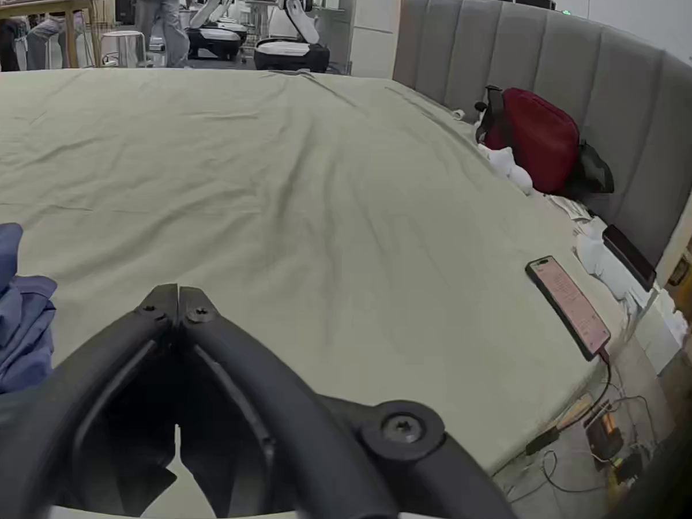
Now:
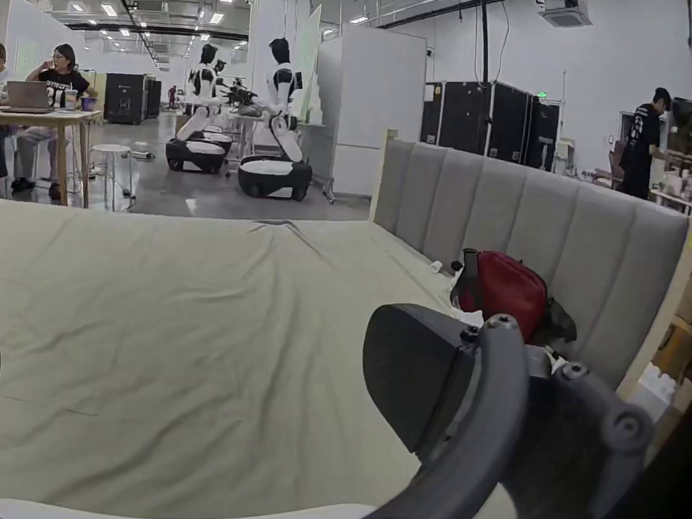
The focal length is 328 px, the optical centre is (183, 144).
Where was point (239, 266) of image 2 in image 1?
[251, 97]
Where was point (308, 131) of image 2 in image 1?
[324, 16]
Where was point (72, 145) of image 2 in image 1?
[83, 37]
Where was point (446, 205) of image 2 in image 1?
[466, 51]
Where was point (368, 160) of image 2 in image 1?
[386, 45]
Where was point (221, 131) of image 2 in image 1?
[235, 22]
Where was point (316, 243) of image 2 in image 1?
[333, 87]
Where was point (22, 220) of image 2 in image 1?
[29, 80]
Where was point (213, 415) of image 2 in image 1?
[223, 207]
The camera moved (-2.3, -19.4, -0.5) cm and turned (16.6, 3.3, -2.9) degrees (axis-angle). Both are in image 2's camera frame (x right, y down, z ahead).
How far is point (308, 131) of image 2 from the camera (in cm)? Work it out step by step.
Same point in image 1: (324, 16)
Lens distortion: too large to triangulate
Estimated depth ≈ 369.6 cm
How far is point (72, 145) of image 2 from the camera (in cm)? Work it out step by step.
Same point in image 1: (83, 37)
Lens distortion: too large to triangulate
Estimated depth ≈ 268.7 cm
